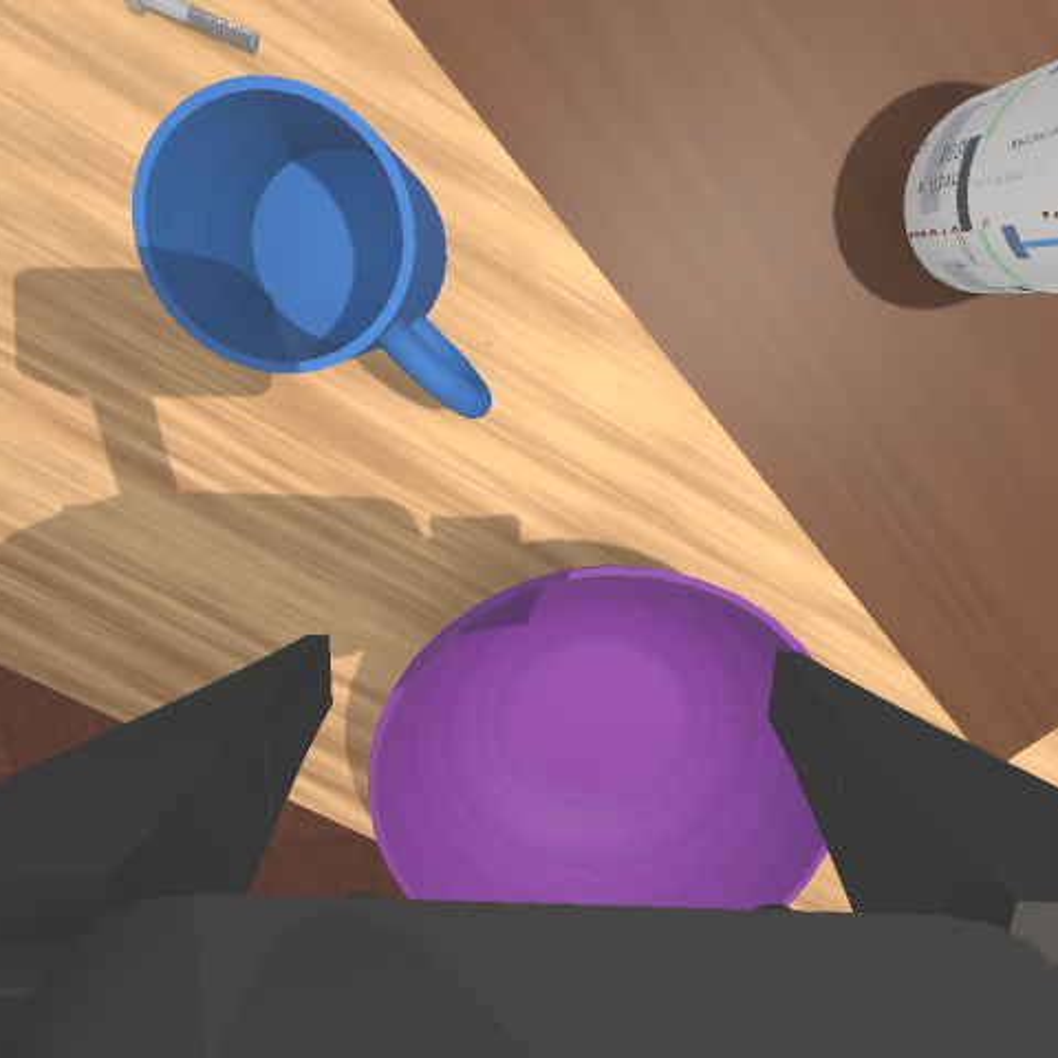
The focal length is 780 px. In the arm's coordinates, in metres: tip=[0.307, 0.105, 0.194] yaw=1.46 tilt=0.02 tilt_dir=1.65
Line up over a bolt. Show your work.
Bolt: at (201, 20)
Where the gripper would land: (537, 473)
Error right in the picture: about -0.113 m
Error up in the picture: about 0.145 m
Picture right, in the arm's axes = (cos(yaw), sin(yaw)) = (cos(1.46), sin(1.46)) = (0.111, 0.994)
Picture up, in the arm's axes = (-sin(yaw), cos(yaw)) = (-0.994, 0.111)
Move = error right * picture right + error up * picture up = -0.113 * (0.111, 0.994) + 0.145 * (-0.994, 0.111) = (-0.157, -0.096) m
Goal = tip + move = (0.307, 0.105) + (-0.157, -0.096) = (0.150, 0.009) m
Distance to move = sqrt((-0.157)^2 + (-0.096)^2) = 0.184 m
Lined up before moving (within 0.02 m)? 0.184 >= 0.02, so no
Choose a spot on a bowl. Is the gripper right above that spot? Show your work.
Bowl: at (594, 750)
Where the gripper would land: (537, 473)
Error right in the picture: about 0.027 m
Error up in the picture: about -0.120 m
Picture right, in the arm's axes = (cos(yaw), sin(yaw)) = (cos(1.46), sin(1.46)) = (0.111, 0.994)
Picture up, in the arm's axes = (-sin(yaw), cos(yaw)) = (-0.994, 0.111)
Move = error right * picture right + error up * picture up = 0.027 * (0.111, 0.994) + (-0.120) * (-0.994, 0.111) = (0.122, 0.014) m
Goal = tip + move = (0.307, 0.105) + (0.122, 0.014) = (0.429, 0.119) m
Distance to move = sqrt(0.122^2 + 0.014^2) = 0.123 m
Lined up (within 0.02 m)? 0.123 >= 0.02, so no
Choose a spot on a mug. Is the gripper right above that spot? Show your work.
Mug: at (294, 236)
Where the gripper would land: (537, 473)
Error right in the picture: about -0.088 m
Error up in the picture: about 0.082 m
Picture right, in the arm's axes = (cos(yaw), sin(yaw)) = (cos(1.46), sin(1.46)) = (0.111, 0.994)
Picture up, in the arm's axes = (-sin(yaw), cos(yaw)) = (-0.994, 0.111)
Move = error right * picture right + error up * picture up = -0.088 * (0.111, 0.994) + 0.082 * (-0.994, 0.111) = (-0.091, -0.078) m
Goal = tip + move = (0.307, 0.105) + (-0.091, -0.078) = (0.216, 0.027) m
Distance to move = sqrt((-0.091)^2 + (-0.078)^2) = 0.120 m
Lined up (within 0.02 m)? 0.120 >= 0.02, so no
